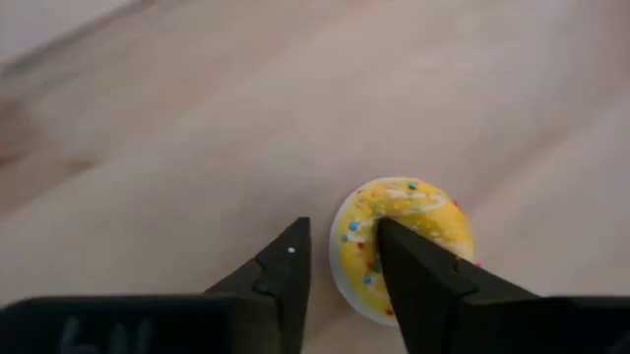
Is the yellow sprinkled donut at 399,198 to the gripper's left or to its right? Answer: right
